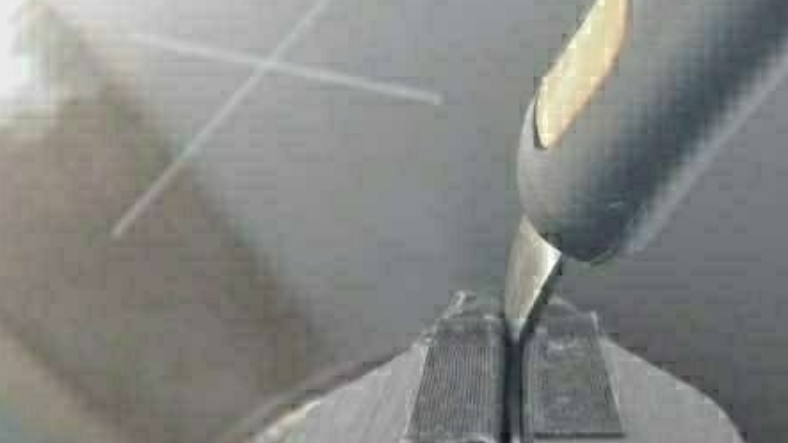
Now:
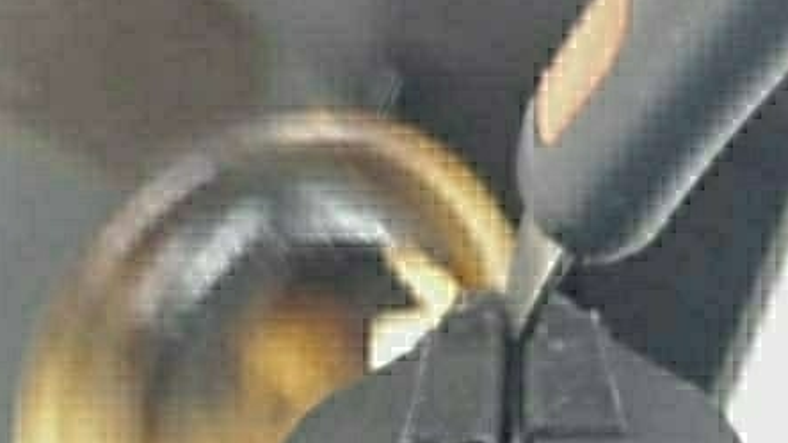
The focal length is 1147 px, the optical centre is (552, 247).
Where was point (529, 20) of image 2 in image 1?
[755, 271]
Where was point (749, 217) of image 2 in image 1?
out of view
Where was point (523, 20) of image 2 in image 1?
[748, 270]
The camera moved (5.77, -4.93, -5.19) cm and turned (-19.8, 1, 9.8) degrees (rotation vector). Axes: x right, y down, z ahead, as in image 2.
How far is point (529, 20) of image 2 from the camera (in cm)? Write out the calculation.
Match in image 1: (755, 271)
Lens distortion: small
Without the rotation = (755, 271) rotated by (19.8, -1, -9.8) degrees = (712, -173)
Parallax in y = -173 − 20 = -193 px
Pixels from centre = -173 − 247 = -420 px
Depth = (focal length × move down − pixels from centre × move ahead) / parallax = (1147 × (-4.93) − (-420) × (-5.19)) / (-193) = (-5654.71 − 2179.8) / (-193) = -7834.51 / (-193) = 40.6 cm
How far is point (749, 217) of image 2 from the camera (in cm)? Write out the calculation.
Match in image 1: out of view, so can't triangulate
Depth by eye ≈ 35.8 cm
